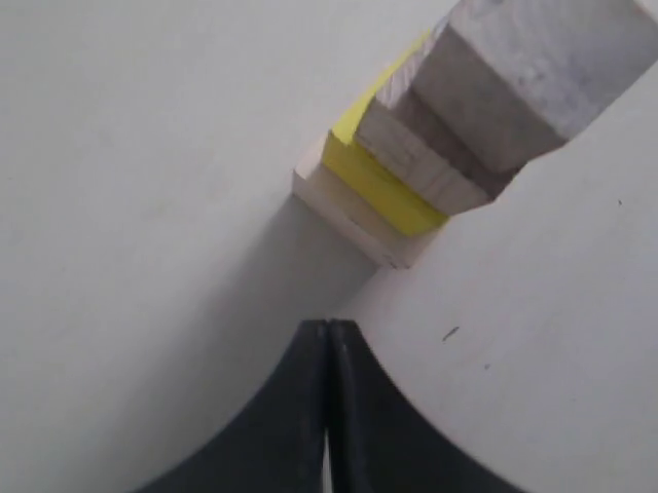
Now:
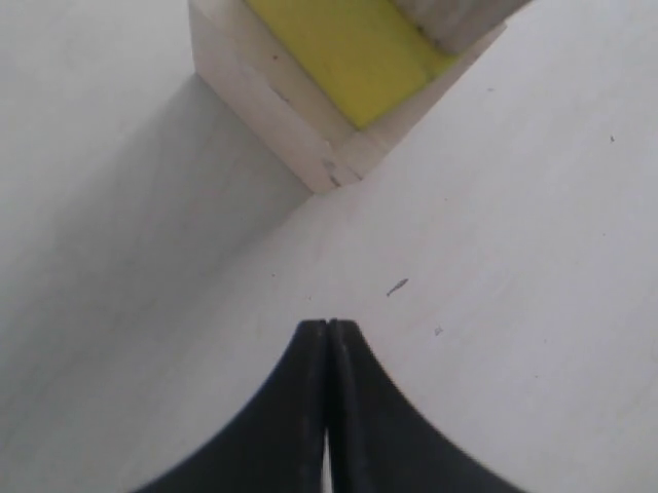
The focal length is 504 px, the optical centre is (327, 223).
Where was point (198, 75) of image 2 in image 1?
[294, 194]
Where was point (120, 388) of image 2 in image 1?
hidden
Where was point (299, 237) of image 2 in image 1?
[372, 301]
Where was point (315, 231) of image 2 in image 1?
[383, 295]
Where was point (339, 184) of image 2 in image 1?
[397, 267]
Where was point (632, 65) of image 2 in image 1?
[629, 142]
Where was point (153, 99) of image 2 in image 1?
[265, 213]
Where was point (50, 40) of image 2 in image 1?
[199, 183]
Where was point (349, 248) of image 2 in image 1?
[410, 306]
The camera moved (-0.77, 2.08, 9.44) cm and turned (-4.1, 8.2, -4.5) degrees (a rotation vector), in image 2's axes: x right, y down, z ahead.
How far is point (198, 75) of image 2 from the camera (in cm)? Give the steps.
Match in image 1: (294, 194)
Lens distortion: small
Without the rotation = (294, 194) rotated by (4.1, -8.2, 4.5) degrees = (224, 151)
Parallax in y = 151 - 75 = 76 px
Pixels from centre = 151 - 223 = -72 px
Depth = (focal length * move down - pixels from centre * move ahead) / parallax = (504 * 2.08 - (-72) * 9.44) / 76 = (1048.32 - (-679.68)) / 76 = 1728 / 76 = 22.7 cm
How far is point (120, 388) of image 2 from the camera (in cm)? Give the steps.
Match in image 1: hidden, so can't triangulate
Depth by eye ~ 22.6 cm
